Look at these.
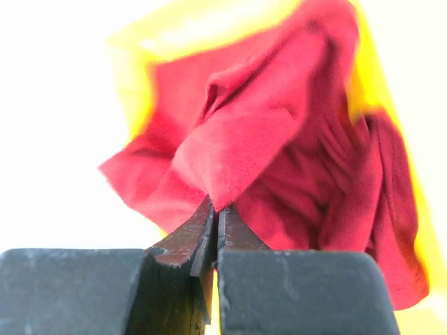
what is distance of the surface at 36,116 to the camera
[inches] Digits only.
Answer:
15.0
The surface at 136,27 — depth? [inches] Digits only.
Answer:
10.5
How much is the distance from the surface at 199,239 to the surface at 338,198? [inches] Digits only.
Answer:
7.6
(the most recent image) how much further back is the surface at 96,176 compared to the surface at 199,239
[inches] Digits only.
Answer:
10.8
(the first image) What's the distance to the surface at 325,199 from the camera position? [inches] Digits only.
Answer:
9.8
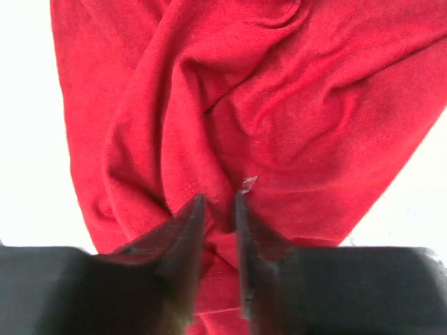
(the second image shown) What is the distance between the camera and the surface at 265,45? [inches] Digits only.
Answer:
5.5
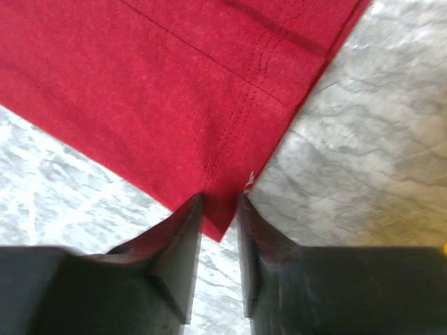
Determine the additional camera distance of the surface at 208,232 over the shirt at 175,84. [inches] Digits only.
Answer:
1.5
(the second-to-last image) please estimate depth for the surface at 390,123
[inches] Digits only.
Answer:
5.3
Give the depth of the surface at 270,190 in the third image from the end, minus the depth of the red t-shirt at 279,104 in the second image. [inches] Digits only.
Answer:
3.8
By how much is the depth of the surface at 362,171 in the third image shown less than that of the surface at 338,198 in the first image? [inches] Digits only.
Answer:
4.7
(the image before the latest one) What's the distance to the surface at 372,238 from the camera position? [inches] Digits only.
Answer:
6.9
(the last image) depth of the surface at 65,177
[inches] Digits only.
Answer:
8.0
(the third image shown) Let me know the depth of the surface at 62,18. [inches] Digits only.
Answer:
5.5
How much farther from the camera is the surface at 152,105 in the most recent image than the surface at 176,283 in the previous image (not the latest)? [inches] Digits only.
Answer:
2.9
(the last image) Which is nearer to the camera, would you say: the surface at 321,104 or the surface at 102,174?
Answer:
surface at 321,104
